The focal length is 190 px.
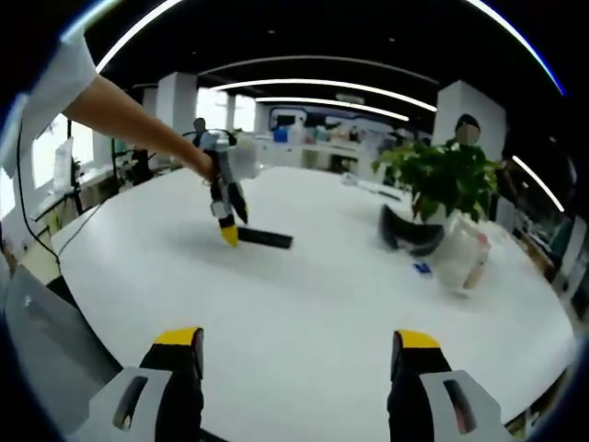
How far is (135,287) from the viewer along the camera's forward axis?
24.0cm

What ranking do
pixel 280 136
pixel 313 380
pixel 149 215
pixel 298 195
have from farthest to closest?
pixel 280 136, pixel 298 195, pixel 149 215, pixel 313 380

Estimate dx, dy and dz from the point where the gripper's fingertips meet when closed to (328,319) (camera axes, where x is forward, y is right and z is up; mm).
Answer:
(125, 34, -60)

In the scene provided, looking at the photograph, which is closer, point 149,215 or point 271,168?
point 149,215

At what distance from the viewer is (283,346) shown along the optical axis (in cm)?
21.1

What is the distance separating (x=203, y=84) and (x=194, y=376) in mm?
5161

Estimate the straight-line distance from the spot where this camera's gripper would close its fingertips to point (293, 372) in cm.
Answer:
11.2

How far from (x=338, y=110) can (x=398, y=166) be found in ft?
14.831

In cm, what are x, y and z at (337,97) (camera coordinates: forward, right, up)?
(379.5, 101.8, 341.6)

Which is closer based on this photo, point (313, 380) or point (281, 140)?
point (313, 380)

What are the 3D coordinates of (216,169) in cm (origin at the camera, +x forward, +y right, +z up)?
(31.7, -14.2, 12.1)

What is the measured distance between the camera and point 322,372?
18.3cm

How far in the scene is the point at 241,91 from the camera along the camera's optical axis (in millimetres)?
3892

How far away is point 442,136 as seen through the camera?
2.041m

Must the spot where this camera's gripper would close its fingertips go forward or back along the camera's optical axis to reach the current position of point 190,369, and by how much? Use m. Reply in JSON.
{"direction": "back", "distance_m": 0.068}

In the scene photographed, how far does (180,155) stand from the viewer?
0.885ft

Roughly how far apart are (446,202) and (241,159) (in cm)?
45.1

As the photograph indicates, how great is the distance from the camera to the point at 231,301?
0.861 ft

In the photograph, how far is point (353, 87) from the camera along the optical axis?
3.301 meters

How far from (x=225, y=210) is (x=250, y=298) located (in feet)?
0.558

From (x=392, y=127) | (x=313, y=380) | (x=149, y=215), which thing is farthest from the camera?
(x=392, y=127)

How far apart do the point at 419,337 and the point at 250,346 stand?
190 millimetres

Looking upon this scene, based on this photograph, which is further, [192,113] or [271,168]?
[192,113]

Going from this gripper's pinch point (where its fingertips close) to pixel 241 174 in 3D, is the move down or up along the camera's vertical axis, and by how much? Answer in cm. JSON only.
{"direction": "up", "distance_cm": 16.3}

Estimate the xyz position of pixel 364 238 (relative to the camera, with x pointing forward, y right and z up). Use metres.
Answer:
(0.454, 0.168, -0.006)

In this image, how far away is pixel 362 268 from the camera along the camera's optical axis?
355 mm

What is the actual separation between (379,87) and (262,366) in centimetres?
499.8
